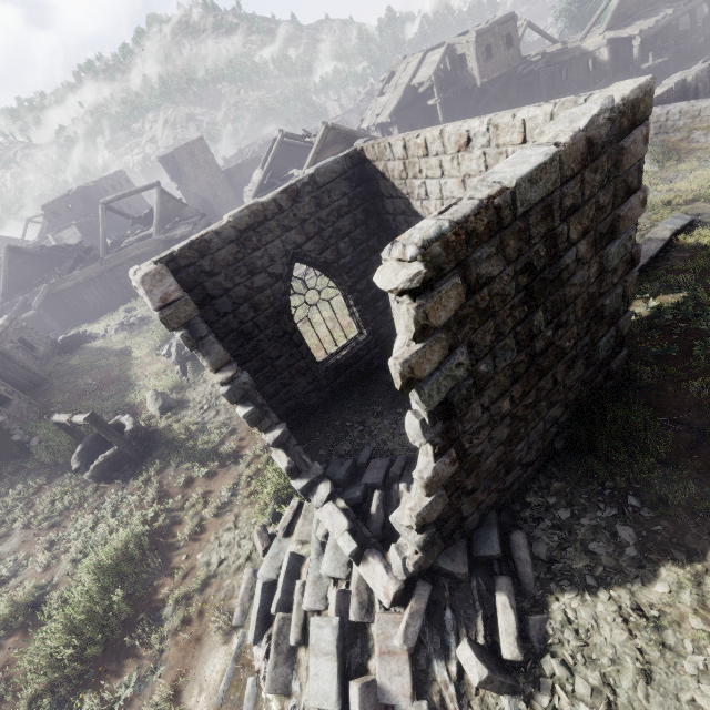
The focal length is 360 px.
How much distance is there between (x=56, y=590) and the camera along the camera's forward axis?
728 cm

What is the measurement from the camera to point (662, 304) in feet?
25.2

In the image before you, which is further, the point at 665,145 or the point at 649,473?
the point at 665,145

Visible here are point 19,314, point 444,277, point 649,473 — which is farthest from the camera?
point 19,314

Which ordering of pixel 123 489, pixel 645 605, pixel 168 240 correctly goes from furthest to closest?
pixel 168 240 > pixel 123 489 > pixel 645 605

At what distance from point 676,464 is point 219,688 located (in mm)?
7577

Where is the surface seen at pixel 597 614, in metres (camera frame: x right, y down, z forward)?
(3.05, 3.26, 4.46)

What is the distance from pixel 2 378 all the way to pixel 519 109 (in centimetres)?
2040

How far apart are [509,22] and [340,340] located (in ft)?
100

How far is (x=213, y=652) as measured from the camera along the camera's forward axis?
5.73 metres

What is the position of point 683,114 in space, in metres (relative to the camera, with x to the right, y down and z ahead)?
(13.63, -9.95, 14.71)

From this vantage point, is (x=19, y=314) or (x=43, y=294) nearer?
(x=43, y=294)

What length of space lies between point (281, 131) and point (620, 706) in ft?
103

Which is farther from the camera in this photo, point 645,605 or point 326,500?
point 326,500

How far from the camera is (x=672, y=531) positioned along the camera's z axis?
186 inches

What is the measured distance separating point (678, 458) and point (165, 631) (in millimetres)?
8846

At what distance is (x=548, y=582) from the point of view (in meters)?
4.92

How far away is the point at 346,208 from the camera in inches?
338

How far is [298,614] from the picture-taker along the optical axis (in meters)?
5.24

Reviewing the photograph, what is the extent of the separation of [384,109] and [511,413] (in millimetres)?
33689

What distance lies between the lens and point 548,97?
32969 mm

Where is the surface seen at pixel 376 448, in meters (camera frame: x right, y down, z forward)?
(0.50, 2.15, 8.13)

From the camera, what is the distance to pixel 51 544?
863 centimetres
